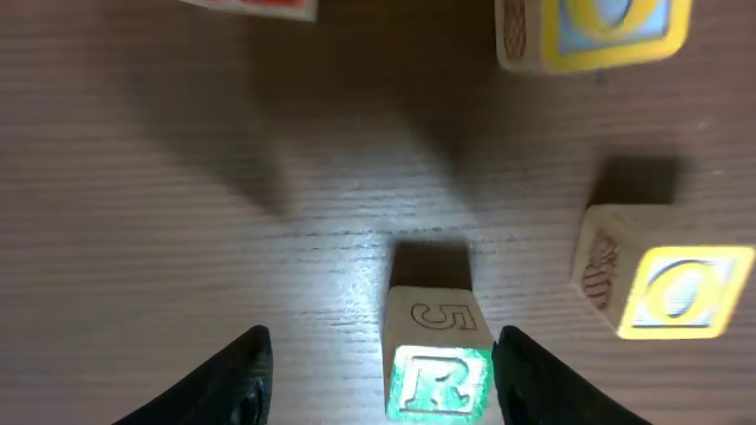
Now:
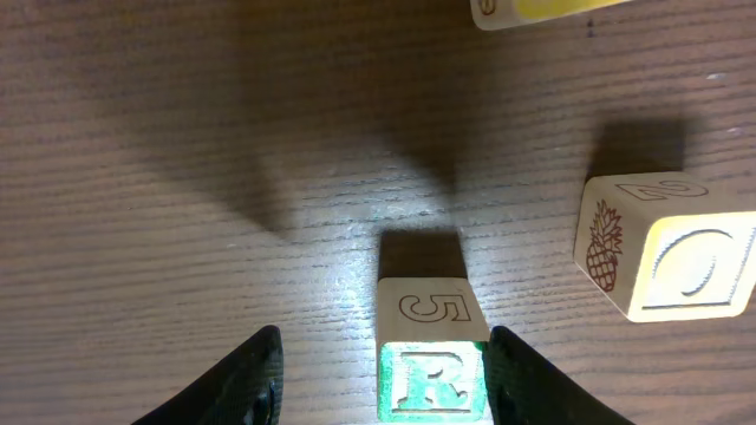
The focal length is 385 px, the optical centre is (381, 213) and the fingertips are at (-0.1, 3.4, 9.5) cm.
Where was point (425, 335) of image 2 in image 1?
[435, 341]
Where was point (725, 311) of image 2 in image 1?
[704, 332]
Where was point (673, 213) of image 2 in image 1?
[663, 243]
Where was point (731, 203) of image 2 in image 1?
[714, 237]
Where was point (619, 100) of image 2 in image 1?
[620, 139]
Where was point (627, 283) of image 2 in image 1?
[620, 303]
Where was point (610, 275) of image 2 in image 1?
[604, 295]
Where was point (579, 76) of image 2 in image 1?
[586, 115]
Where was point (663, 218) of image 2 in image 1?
[654, 247]
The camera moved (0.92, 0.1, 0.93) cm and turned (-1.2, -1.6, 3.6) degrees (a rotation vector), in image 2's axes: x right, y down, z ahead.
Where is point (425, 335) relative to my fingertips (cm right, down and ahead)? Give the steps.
In image 1: (435, 341)
Lens distortion: small
With the camera's turn undone = (435, 341) rotated by (1.2, 1.6, -3.6) degrees = (453, 329)
Parallax in x = 453 - 425 = 28 px
Pixels from centre = 453 - 381 = 72 px
Depth = (focal length · move right - pixels from centre · move ahead) / parallax = (385 · 0.92 - 72 · 0.93) / 28 = (354.2 - 66.96) / 28 = 287.24 / 28 = 10.3 cm
Right of the camera = (x - centre x) · depth / focal length = (425 - 381) · 10.3 / 385 = 1.2 cm
Down from the camera = (y - centre y) · depth / focal length = (335 - 213) · 10.3 / 385 = 3.3 cm
From the fingertips = (right, down, depth) - fingertips = (1.2, 3.3, 10.3) - (-0.1, 3.4, 9.5) = (1.3, -0.1, 0.8) cm
Would closing now pinch that exact spot? maybe
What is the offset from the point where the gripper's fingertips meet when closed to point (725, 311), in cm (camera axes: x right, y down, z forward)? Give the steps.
In image 1: (704, 332)
Lens distortion: small
With the camera's turn undone = (704, 332) rotated by (1.2, 1.6, -3.6) degrees = (728, 305)
Parallax in y = 305 - 311 = -6 px, too small to triangulate
Estimated depth ≈ 9.6 cm
Right of the camera ≈ 8.8 cm
Down from the camera ≈ 2.5 cm
From the fingertips = (right, down, depth) - fingertips = (8.8, 2.5, 9.6) - (-0.1, 3.4, 9.5) = (8.9, -0.9, 0.1) cm
Would closing now pinch that exact spot? no
